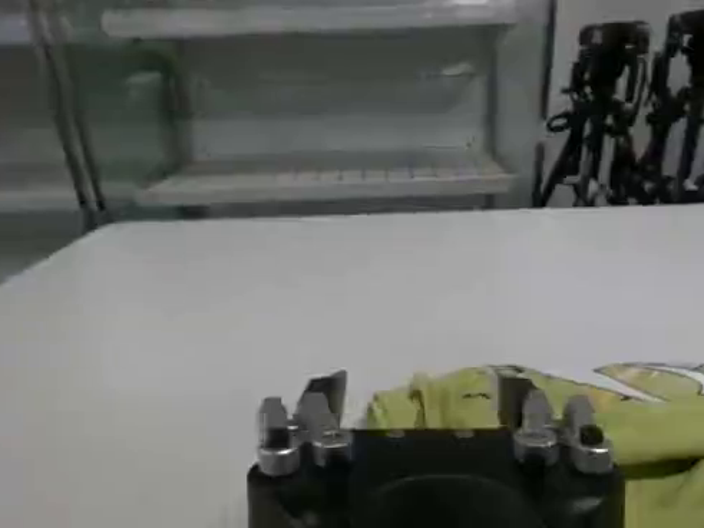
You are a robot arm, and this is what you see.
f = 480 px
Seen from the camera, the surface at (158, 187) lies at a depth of 47.2 in.
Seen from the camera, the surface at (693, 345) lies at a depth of 13.0 in.
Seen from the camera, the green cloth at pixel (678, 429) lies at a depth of 9.3 in.
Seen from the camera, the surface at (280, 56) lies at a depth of 53.9 in.
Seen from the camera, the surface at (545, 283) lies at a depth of 17.5 in.
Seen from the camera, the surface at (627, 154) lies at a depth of 41.3 in.
